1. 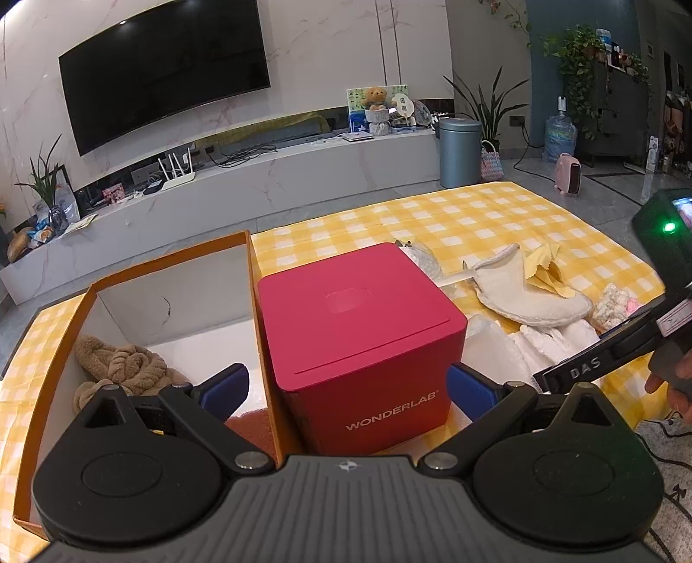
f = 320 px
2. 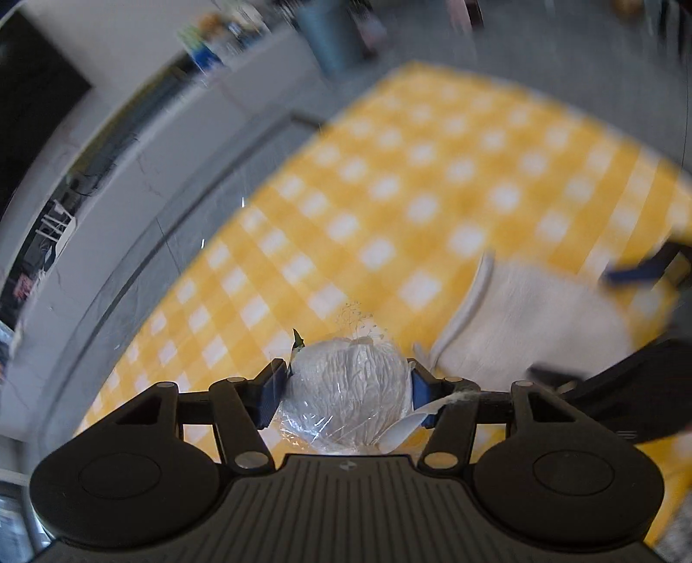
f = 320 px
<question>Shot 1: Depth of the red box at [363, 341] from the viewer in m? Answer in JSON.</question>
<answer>{"result_m": 0.18}</answer>
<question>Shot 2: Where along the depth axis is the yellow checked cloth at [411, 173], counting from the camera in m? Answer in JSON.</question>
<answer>{"result_m": 0.30}</answer>
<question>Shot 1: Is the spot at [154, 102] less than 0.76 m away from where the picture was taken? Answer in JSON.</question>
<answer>{"result": false}</answer>
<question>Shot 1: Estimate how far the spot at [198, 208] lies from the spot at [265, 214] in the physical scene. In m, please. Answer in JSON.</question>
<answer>{"result_m": 0.37}</answer>
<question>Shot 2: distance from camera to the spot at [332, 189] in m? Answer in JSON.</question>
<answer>{"result_m": 0.33}</answer>
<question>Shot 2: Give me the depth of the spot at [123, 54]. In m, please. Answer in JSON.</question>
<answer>{"result_m": 0.91}</answer>
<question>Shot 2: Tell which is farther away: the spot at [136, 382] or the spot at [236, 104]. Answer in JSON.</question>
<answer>{"result": "spot at [236, 104]"}</answer>
